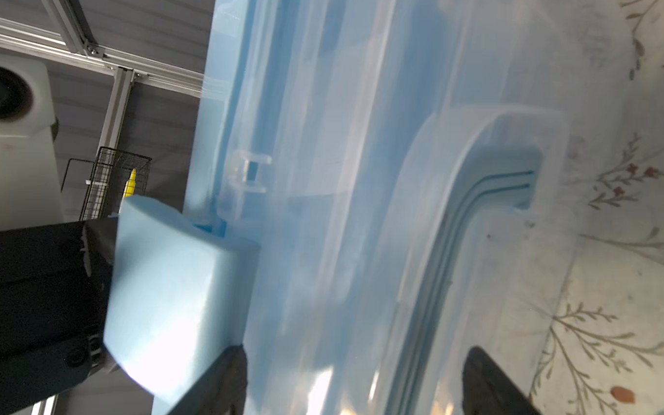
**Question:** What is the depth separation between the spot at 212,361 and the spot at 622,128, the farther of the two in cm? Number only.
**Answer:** 4

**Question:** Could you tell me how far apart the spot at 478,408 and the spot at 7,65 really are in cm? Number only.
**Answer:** 21

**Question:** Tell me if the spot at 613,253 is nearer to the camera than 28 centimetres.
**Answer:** yes

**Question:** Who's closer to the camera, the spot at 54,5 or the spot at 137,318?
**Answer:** spot at 137,318

